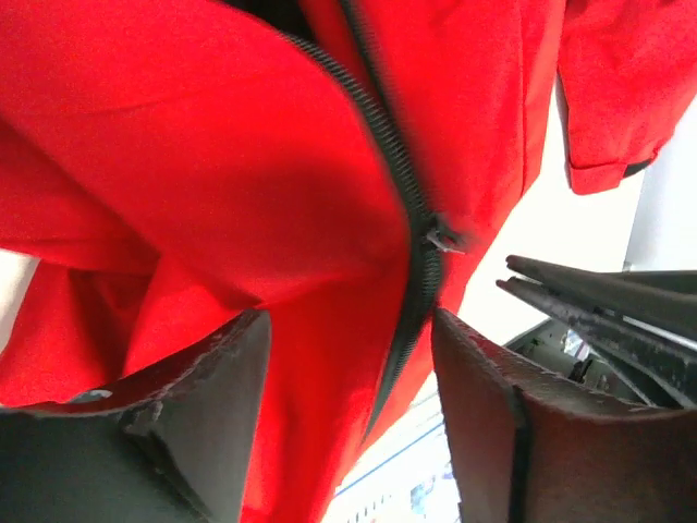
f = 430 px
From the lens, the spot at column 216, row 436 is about 0.09 m away.
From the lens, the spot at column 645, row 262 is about 0.68 m away.
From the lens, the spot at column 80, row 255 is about 0.17 m away.
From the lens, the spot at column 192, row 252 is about 0.15 m away.
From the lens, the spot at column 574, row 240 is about 0.52 m away.
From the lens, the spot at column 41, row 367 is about 0.18 m away.
